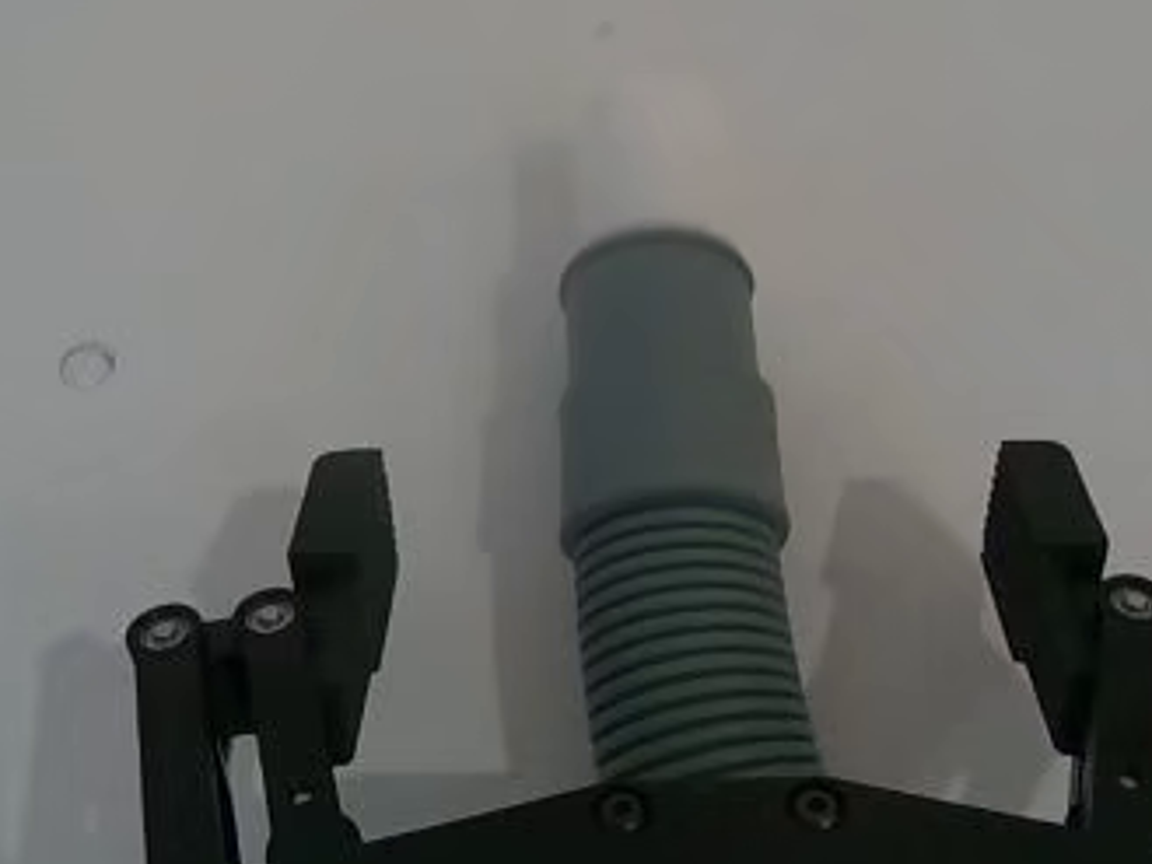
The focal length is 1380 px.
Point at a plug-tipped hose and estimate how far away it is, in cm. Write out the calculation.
Position in the image: (684, 606)
Endpoints: (563, 523), (782, 494)
Size in the image = sqrt((782 - 563)^2 + (523 - 494)^2) = 221 px
Real size ≈ 2.6 cm
Distance from the camera = focal length * real size / size in the image = 1380 * 2.6 / 221 = 16.2 cm
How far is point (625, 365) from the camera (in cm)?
16.7
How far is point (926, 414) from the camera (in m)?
0.186
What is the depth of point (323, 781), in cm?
13.1
